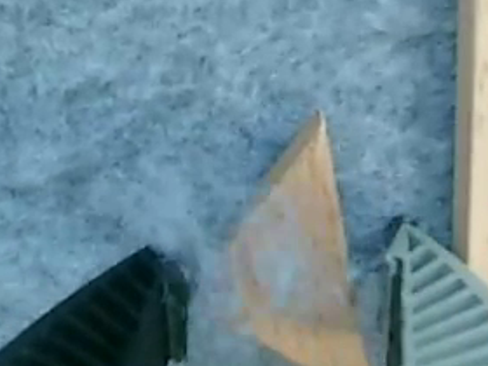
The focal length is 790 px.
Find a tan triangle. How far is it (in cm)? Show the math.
Location: (288, 251)
Opposite edges: (234, 278), (346, 258)
Span in pixels = sqrt((346 - 234)^2 + (278 - 258)^2) = 114 px
Physical span ≈ 1.7 cm
Depth = focal length * physical span / span in pixels = 790 * 1.7 / 114 = 11.8 cm
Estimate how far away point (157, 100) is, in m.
0.11
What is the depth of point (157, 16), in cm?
10.9
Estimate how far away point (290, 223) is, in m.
0.12
